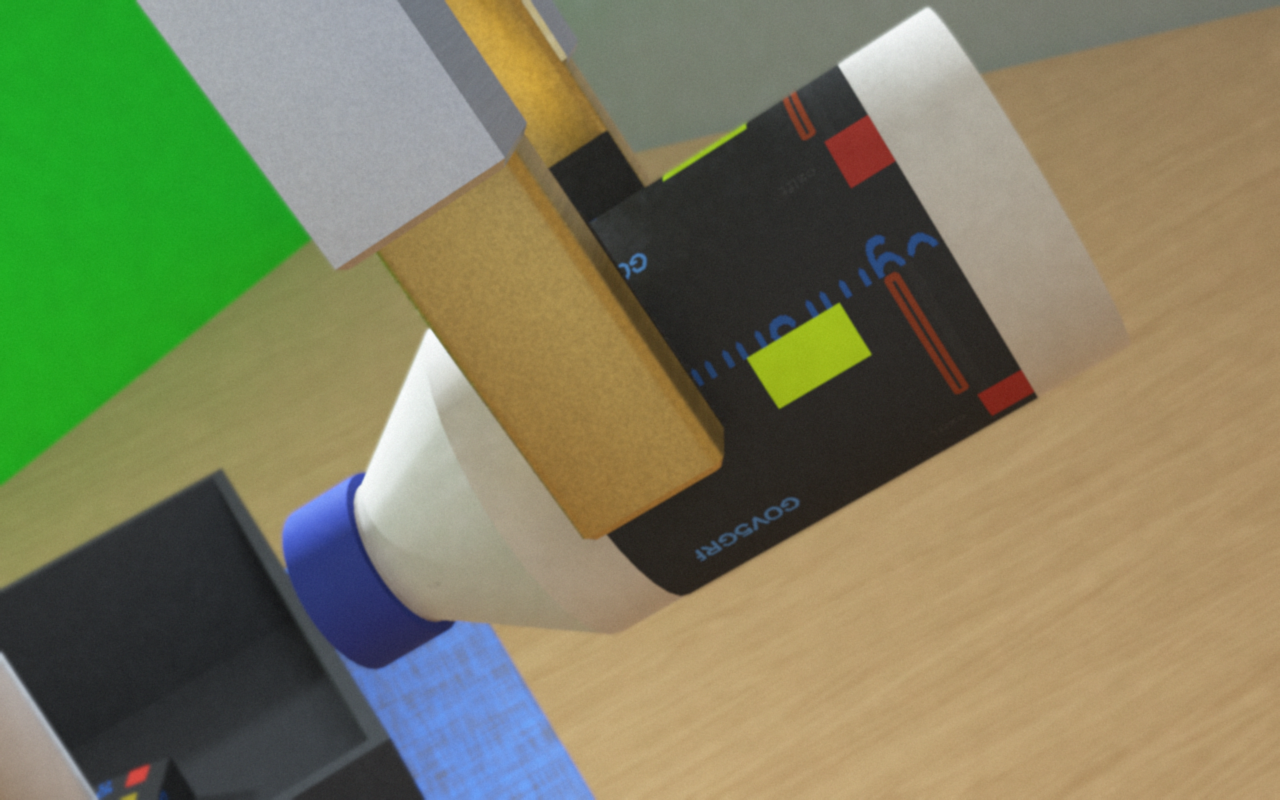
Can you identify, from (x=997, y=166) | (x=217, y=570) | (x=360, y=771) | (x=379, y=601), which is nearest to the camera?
(x=997, y=166)

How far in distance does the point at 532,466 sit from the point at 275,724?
761 mm

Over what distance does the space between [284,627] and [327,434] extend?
93.31 inches

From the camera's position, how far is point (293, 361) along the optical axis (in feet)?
12.737

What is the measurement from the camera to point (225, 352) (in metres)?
4.179

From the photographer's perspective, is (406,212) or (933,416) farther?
(933,416)

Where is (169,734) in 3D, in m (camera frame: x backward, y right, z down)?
(-0.945, -0.294, 0.209)

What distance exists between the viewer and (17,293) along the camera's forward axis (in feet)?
13.077

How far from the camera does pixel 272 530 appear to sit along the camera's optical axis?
9.814 feet

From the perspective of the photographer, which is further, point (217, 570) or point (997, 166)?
point (217, 570)

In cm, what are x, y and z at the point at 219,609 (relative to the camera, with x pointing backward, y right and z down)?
(-99.2, -27.6, 13.7)

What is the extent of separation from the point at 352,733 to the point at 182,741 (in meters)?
0.135

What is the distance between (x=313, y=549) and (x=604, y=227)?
6.9cm

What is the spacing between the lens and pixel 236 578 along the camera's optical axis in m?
0.992

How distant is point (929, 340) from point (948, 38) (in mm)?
41

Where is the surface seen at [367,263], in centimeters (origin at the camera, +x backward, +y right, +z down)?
(-442.9, -79.7, -39.9)

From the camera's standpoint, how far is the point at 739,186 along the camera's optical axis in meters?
0.212

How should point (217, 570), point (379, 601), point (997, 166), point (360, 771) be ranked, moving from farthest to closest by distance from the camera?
point (217, 570)
point (360, 771)
point (379, 601)
point (997, 166)

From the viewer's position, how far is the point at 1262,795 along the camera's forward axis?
1.504 m

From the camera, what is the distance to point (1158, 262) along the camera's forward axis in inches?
101.50

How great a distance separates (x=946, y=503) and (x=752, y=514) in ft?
6.581

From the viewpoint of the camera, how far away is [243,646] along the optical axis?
1005 millimetres
